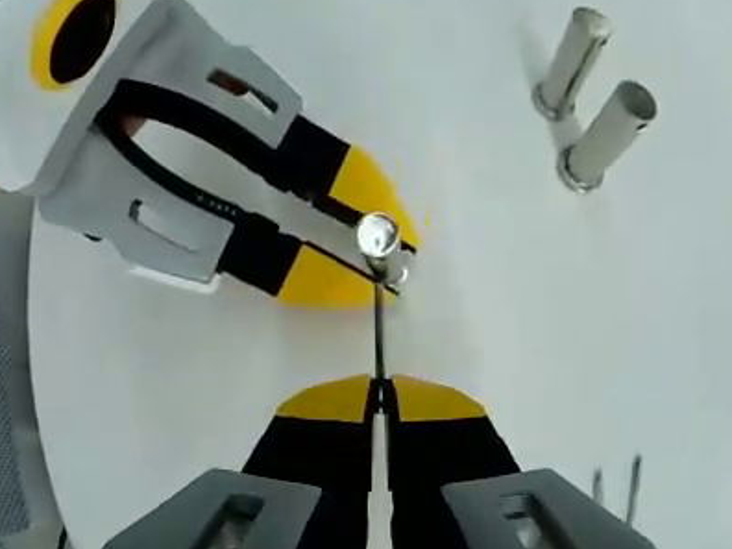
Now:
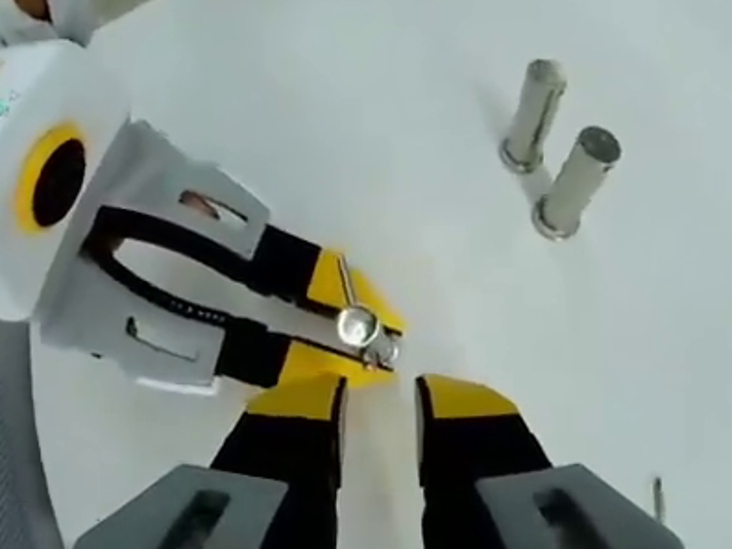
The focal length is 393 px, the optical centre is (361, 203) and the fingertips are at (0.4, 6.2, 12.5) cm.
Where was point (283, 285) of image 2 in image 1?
[304, 181]
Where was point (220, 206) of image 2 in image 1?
[251, 90]
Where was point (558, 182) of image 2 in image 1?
[587, 133]
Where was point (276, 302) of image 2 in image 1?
[292, 199]
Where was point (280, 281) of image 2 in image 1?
[301, 176]
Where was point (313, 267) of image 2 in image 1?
[339, 164]
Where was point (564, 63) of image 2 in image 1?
[608, 18]
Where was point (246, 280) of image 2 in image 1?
[266, 172]
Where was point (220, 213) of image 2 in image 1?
[250, 98]
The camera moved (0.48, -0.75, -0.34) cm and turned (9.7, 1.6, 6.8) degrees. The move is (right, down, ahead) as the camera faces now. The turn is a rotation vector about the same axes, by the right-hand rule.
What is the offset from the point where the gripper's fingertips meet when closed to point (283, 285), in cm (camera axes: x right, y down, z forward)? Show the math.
Match in image 1: (304, 181)
Lens distortion: too large to triangulate
Depth: about 13.4 cm
Right of the camera = (x - centre x) * depth / focal length = (283 - 361) * 13.4 / 393 = -2.7 cm
Down from the camera = (y - centre y) * depth / focal length = (285 - 203) * 13.4 / 393 = 2.8 cm
From the fingertips = (right, down, depth) - fingertips = (-2.7, 2.8, 13.4) - (0.4, 6.2, 12.5) = (-3.1, -3.4, 0.9) cm
Between the fingers? no
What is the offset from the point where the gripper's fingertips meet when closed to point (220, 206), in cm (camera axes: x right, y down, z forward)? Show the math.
Match in image 1: (251, 90)
Lens distortion: too large to triangulate
Depth: about 13.5 cm
Right of the camera: about -5.1 cm
Down from the camera: about 0.1 cm
From the fingertips = (right, down, depth) - fingertips = (-5.1, 0.1, 13.5) - (0.4, 6.2, 12.5) = (-5.5, -6.1, 1.0) cm
Between the fingers? no
